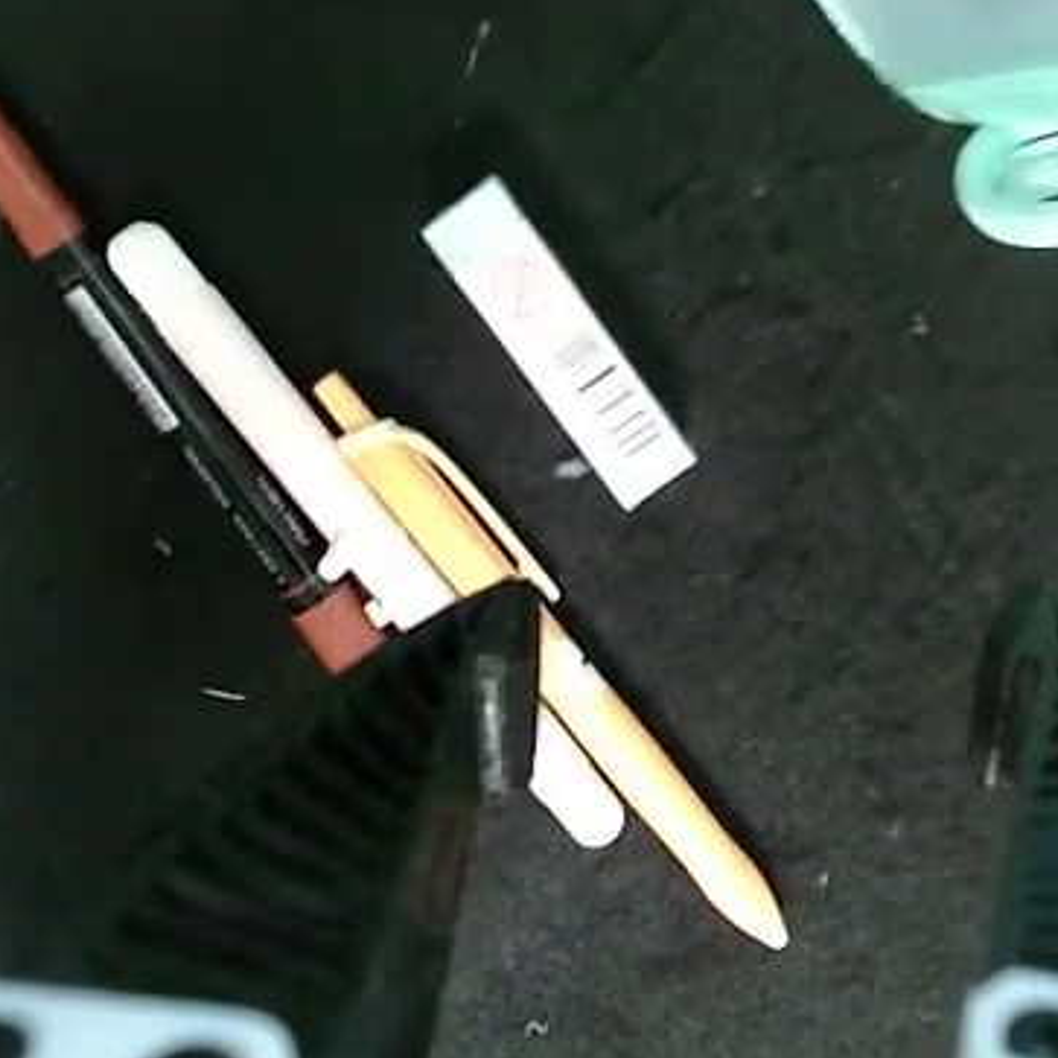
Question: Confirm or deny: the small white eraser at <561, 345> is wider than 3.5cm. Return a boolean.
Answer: false

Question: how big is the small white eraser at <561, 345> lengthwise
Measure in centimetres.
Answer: 6.5cm

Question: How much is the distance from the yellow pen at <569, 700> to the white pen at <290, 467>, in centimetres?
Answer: 6.9cm

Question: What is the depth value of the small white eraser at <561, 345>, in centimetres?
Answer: 23.8cm

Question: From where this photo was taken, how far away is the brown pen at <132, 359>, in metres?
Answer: 0.234m

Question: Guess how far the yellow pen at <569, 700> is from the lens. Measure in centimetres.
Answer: 25.2cm

